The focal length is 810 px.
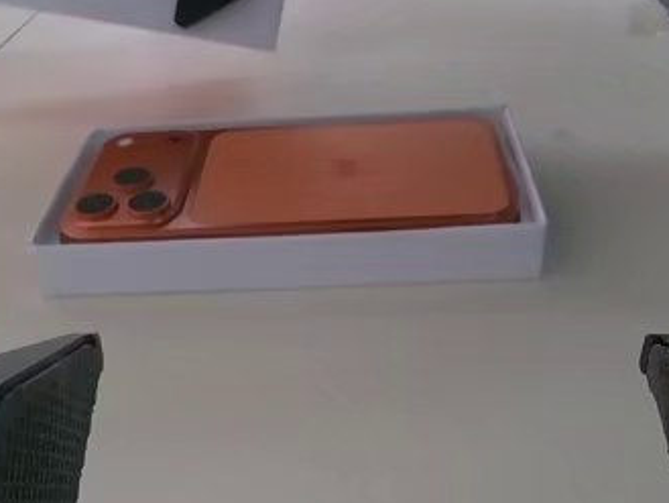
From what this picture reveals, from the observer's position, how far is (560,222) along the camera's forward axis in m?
0.31

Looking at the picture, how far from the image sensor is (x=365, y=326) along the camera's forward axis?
26.5 centimetres

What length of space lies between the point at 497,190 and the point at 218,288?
102 mm

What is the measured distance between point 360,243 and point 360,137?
0.06 meters

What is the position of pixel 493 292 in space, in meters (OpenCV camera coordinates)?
(0.054, 0.014, 0.274)

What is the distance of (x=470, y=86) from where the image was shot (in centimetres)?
40.6

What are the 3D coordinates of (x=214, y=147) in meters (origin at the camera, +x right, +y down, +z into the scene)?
(-0.047, -0.041, 0.318)

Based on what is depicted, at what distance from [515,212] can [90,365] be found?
0.20m

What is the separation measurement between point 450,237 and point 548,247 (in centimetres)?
4.7

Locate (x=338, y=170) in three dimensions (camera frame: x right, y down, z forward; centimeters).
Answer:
(0.1, -3.0, 29.9)

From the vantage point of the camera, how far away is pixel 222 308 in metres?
0.28

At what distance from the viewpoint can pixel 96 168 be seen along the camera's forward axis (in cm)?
30.7

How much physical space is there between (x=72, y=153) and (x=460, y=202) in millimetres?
192

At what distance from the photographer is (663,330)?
0.25 meters

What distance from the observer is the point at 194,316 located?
27.5cm

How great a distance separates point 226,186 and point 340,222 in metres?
0.05

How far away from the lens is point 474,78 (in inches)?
16.27

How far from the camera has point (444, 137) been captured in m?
0.31
